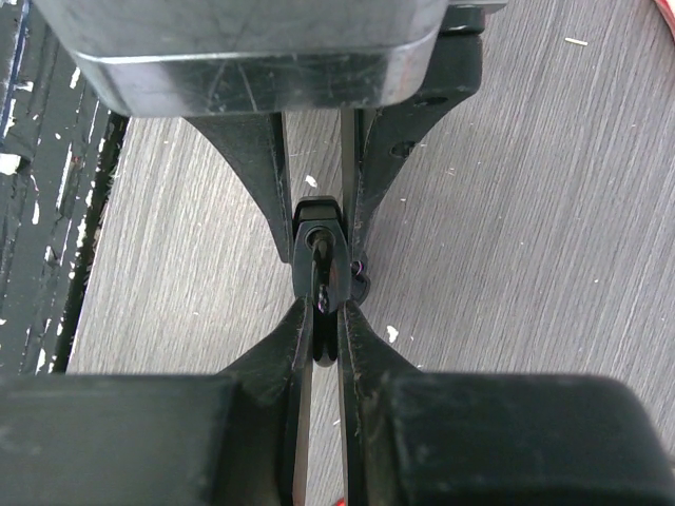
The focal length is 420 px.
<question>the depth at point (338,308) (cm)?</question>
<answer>13.4 centimetres</answer>
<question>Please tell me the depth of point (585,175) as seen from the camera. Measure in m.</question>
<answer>0.250 metres</answer>
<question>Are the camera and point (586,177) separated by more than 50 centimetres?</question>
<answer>nope</answer>
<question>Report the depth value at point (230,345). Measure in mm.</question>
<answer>259 millimetres</answer>
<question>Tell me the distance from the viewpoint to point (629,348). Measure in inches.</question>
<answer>10.2 inches</answer>
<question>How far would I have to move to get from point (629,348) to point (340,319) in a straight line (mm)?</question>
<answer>236 millimetres</answer>
